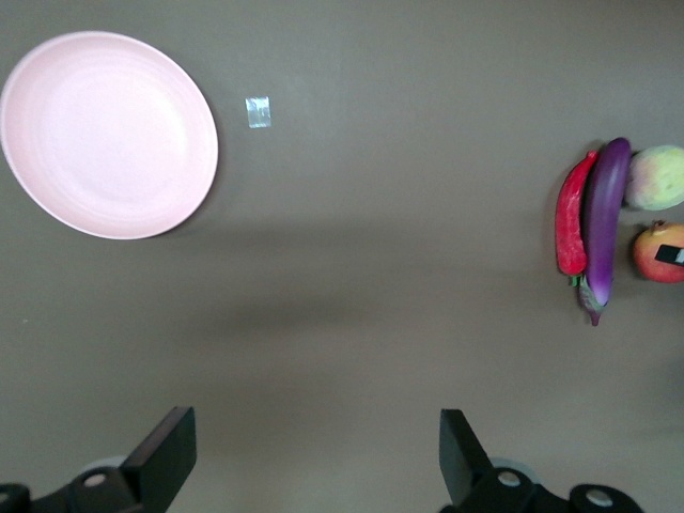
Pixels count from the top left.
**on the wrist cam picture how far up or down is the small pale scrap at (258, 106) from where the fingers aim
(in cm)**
up: 20.4 cm

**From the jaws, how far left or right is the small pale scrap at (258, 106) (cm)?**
left: 8.4 cm

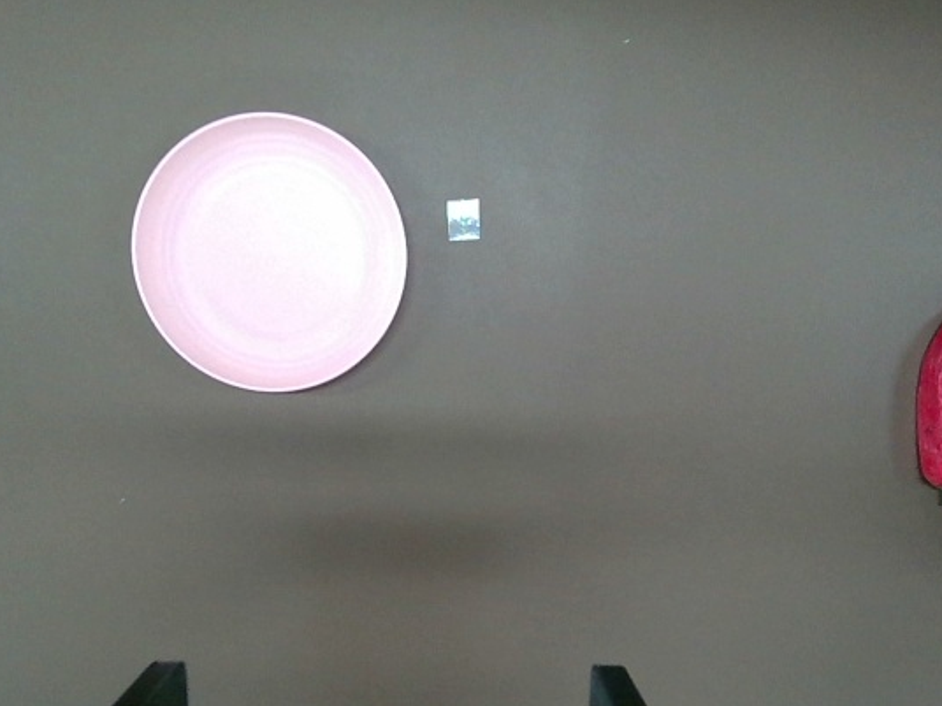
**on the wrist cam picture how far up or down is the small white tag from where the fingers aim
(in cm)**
up: 19.0 cm

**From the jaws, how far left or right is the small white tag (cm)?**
right: 3.0 cm

